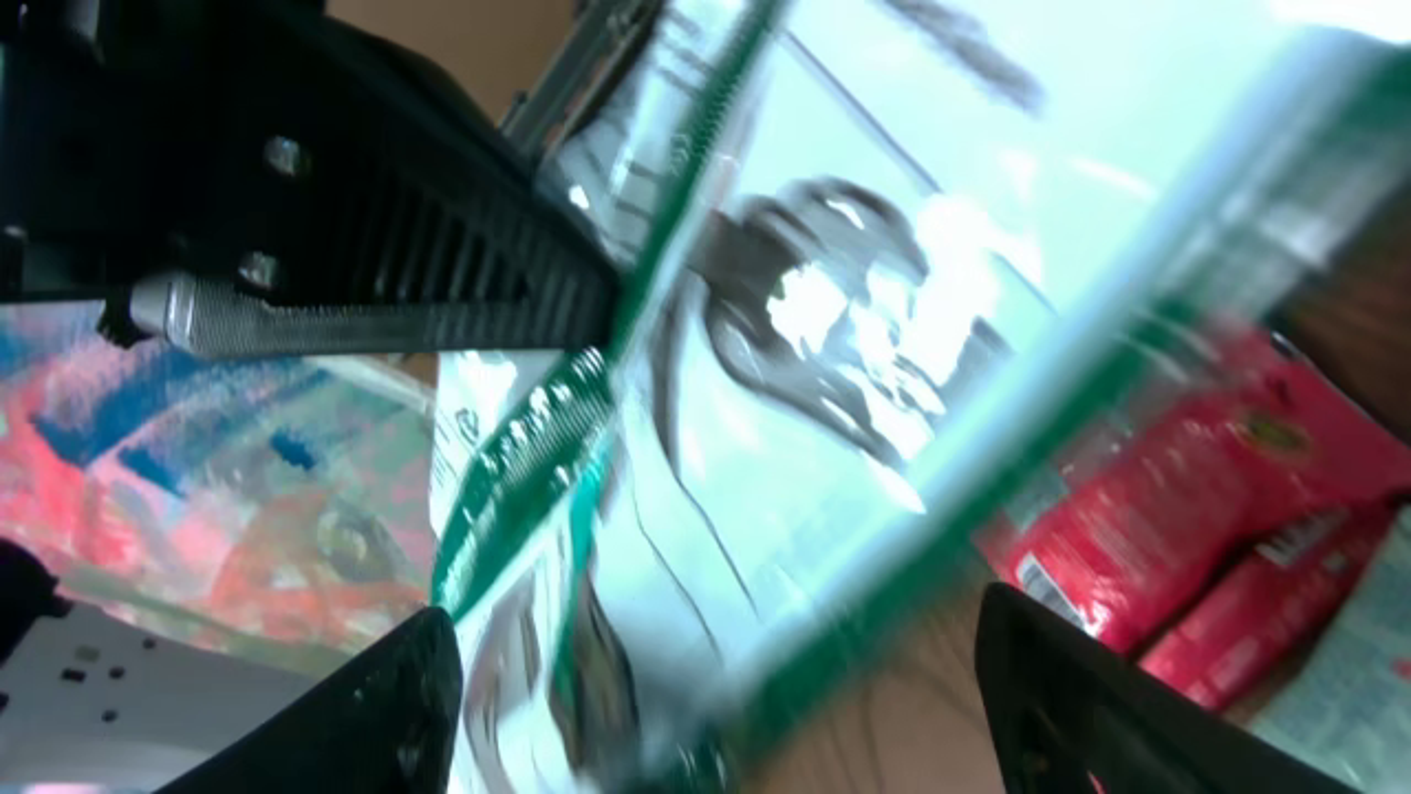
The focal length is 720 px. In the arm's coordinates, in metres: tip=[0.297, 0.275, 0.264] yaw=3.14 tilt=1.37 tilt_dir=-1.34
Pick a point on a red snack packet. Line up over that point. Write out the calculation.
Red snack packet: pixel (1286, 587)
Spot straight below the gripper: below the picture
Offset right in the picture ≈ 0.041 m
Offset up in the picture ≈ 0.102 m
Picture right, in the arm's axes = (cos(yaw), sin(yaw)) = (cos(3.14), sin(3.14)) = (-1.000, 0.002)
Picture up, in the arm's axes = (-sin(yaw), cos(yaw)) = (-0.002, -1.000)
Move = offset right × picture right + offset up × picture up = 0.041 × (-1.000, 0.002) + 0.102 × (-0.002, -1.000) = (-0.041, -0.102) m
Goal = tip + move = (0.297, 0.275) + (-0.041, -0.102) = (0.256, 0.173) m
Distance to move = √((-0.041)² + (-0.102)²) = 0.110 m
Lined up already (within 0.02 m)? 0.110 ≥ 0.02, so no
